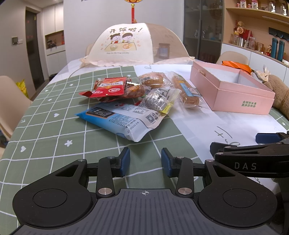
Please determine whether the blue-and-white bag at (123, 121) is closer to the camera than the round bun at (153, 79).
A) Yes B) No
A) Yes
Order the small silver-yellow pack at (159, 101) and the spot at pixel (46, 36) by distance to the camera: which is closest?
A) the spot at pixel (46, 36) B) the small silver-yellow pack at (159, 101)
B) the small silver-yellow pack at (159, 101)
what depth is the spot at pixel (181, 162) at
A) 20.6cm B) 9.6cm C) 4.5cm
B) 9.6cm
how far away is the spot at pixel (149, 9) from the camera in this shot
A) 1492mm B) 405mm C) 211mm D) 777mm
A) 1492mm
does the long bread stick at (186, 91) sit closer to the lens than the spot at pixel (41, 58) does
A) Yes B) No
A) Yes
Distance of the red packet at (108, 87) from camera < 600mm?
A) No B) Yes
B) Yes
